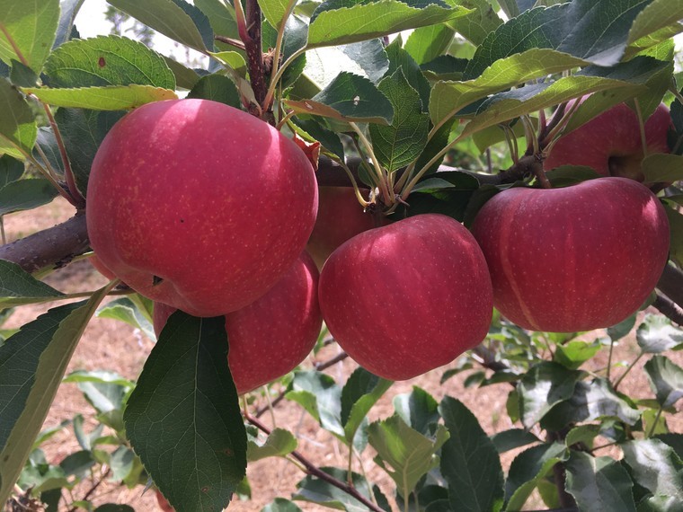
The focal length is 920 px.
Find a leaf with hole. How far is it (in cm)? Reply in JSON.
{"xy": [107, 64], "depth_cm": 35.2}
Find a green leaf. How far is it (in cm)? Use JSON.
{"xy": [189, 415], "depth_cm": 36.7}
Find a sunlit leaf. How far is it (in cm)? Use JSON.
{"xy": [102, 96], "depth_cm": 33.9}
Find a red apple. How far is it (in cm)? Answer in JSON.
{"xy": [199, 204], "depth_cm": 33.2}
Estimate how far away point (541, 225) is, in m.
0.399
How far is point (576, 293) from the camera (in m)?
0.403
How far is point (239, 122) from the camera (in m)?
0.345
